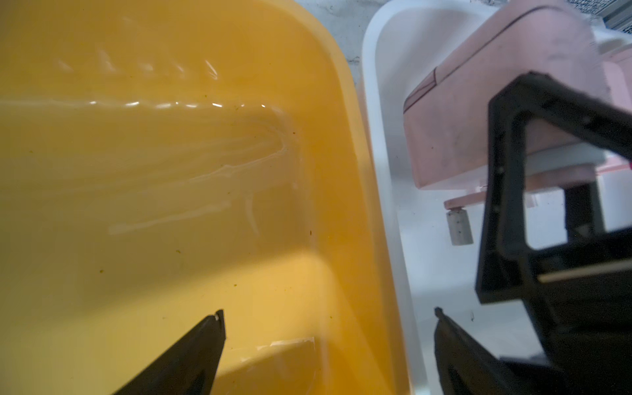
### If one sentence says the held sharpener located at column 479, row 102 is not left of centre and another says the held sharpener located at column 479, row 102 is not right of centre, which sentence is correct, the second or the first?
the first

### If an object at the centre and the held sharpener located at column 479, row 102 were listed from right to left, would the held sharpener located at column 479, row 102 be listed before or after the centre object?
before

